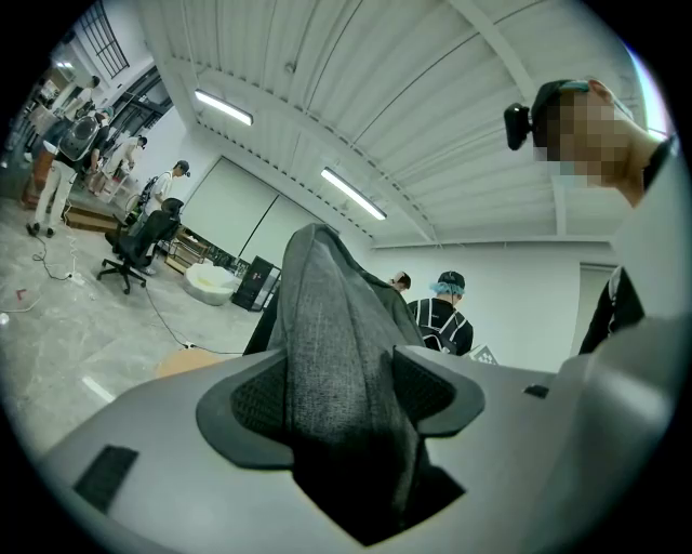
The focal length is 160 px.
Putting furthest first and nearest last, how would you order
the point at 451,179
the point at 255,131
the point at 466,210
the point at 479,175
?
1. the point at 255,131
2. the point at 466,210
3. the point at 451,179
4. the point at 479,175

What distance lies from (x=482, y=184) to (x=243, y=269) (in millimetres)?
4062

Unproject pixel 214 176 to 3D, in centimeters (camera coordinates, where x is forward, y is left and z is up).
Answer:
(258.7, 273.7, 202.7)

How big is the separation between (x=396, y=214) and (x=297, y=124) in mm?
1976

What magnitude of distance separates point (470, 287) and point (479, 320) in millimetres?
466

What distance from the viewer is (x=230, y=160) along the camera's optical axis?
2624 mm

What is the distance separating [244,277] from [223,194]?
1.849 meters

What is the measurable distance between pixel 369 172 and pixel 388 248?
77.51 inches

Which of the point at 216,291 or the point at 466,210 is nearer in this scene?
the point at 466,210

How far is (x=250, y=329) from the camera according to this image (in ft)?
6.901

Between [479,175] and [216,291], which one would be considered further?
[216,291]

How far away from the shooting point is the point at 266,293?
3.019m

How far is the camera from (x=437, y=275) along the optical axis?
2346 mm

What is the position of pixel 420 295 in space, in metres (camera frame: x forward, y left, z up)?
(2.443, -1.200, -0.366)

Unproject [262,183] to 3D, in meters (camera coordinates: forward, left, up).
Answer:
(3.040, 1.780, 1.938)

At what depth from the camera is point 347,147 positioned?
1.688 m

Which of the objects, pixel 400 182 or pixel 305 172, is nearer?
pixel 400 182

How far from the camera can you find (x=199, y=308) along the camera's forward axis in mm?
1697

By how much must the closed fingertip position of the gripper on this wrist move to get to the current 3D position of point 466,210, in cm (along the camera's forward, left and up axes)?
(158.3, -152.1, 84.0)

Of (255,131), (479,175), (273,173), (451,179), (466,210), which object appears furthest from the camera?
(273,173)

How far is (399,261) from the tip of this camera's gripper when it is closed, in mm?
3229

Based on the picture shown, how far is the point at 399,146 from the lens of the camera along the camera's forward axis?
1412 millimetres

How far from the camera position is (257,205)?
306.9 cm

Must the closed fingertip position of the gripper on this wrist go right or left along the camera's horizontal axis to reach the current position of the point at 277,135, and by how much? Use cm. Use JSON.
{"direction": "left", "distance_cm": 105.0}

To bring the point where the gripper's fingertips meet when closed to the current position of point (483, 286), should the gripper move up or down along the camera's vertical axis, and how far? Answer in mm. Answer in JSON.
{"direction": "down", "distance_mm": 118}

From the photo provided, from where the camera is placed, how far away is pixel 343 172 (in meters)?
2.261

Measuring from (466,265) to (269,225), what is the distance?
3.671 m
